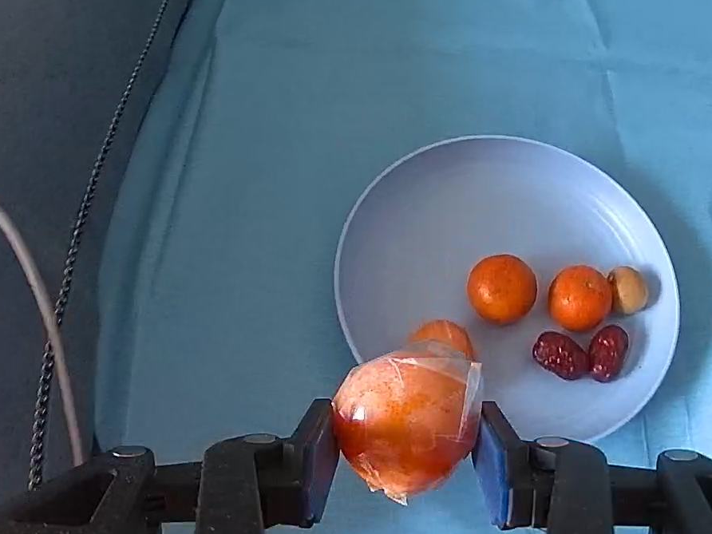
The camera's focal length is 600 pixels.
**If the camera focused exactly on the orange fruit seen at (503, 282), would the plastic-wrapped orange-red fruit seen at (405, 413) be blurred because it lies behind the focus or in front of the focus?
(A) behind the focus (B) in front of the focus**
B

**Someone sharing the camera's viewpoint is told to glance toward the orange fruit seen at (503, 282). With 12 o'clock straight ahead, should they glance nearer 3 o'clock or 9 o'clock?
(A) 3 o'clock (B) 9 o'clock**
A

